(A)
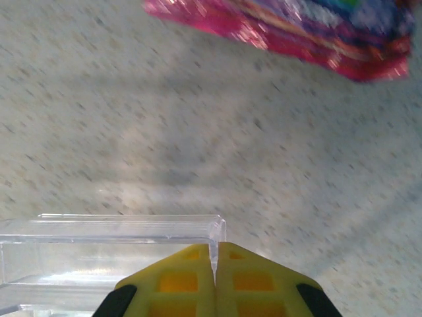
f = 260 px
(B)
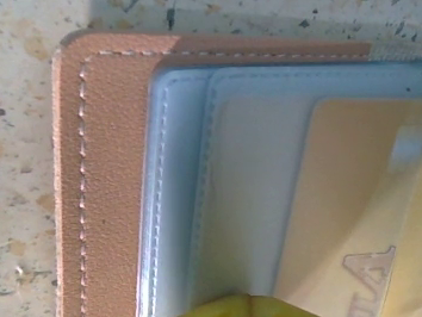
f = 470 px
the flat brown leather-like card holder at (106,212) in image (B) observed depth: 8cm.
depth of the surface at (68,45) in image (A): 16cm.
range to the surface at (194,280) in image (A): 7cm.
